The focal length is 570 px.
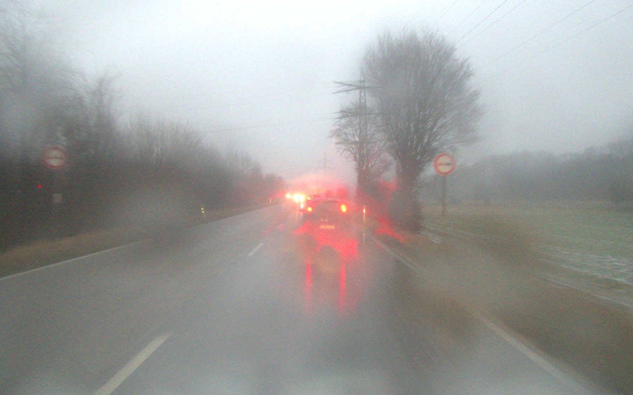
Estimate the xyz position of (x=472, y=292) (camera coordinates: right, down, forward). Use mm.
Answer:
(2594, 1500, 9415)

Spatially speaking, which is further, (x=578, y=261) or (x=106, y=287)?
(x=578, y=261)

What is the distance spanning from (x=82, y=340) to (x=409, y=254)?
10.6m

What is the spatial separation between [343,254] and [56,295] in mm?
10829

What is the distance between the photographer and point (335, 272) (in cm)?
1831

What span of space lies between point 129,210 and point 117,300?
21.7 meters

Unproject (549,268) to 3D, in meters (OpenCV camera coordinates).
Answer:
(10.16, 2.96, 24.69)

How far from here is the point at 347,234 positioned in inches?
722

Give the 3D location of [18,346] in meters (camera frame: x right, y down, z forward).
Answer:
(-3.00, 1.44, 5.82)

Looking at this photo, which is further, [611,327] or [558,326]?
[558,326]

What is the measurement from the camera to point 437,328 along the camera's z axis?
1550cm

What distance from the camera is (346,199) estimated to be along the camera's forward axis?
18700 mm

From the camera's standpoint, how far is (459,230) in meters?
15.3

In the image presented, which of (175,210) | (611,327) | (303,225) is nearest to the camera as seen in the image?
(611,327)

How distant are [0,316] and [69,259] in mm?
6449

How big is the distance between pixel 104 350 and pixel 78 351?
10.4 inches

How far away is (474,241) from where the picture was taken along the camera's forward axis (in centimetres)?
1519

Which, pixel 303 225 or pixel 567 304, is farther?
pixel 303 225

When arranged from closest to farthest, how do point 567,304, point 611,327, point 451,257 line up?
point 611,327 → point 567,304 → point 451,257

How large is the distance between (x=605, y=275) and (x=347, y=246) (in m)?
10.6

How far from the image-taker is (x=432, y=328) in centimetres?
1549

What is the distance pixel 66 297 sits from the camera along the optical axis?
8.65 m

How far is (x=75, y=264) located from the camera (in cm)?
1294
